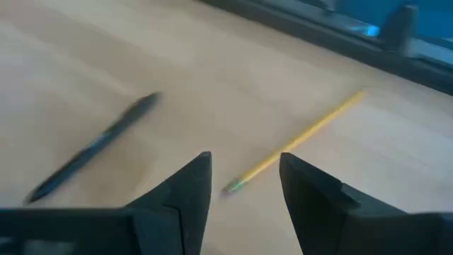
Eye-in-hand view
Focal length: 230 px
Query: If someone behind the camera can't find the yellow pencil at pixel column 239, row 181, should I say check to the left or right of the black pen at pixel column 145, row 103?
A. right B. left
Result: A. right
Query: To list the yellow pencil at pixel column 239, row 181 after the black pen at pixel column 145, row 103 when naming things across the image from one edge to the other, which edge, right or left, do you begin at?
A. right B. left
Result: B. left
